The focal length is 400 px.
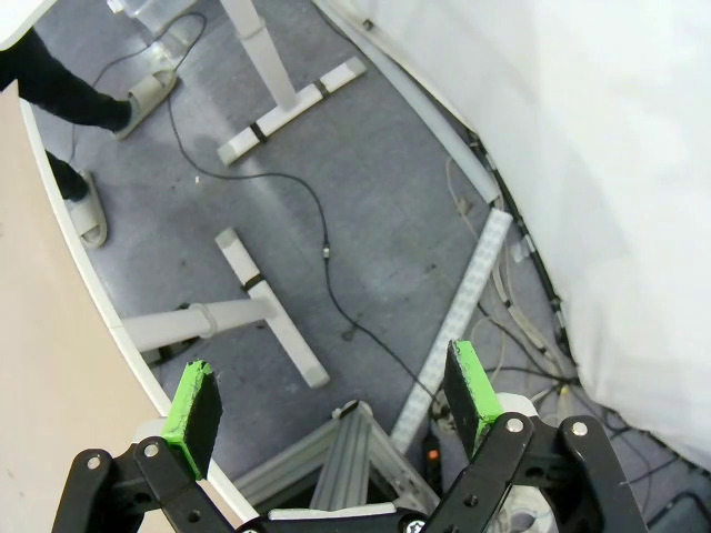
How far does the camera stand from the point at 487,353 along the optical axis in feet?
3.55

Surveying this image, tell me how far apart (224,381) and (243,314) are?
303mm

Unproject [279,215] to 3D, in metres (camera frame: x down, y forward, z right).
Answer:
(-0.174, 1.173, -0.228)

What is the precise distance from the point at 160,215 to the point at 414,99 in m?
0.90

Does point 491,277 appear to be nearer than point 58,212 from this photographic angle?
No

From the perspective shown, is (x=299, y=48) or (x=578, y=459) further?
(x=299, y=48)

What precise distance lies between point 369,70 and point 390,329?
2.657ft

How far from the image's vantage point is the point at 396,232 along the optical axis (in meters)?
1.14

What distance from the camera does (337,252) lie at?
115.1 centimetres

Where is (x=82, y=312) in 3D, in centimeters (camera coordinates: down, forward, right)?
(3.1, 27.0, -22.0)

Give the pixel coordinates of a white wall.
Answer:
[600, 167]

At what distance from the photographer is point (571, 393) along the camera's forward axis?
1.02 metres

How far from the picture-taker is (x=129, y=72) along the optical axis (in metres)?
1.27

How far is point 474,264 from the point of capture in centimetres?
107.9

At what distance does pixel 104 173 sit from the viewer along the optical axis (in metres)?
1.25

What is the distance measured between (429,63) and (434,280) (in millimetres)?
601

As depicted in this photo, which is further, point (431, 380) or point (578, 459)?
point (431, 380)

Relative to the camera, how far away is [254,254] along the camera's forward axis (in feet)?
3.85
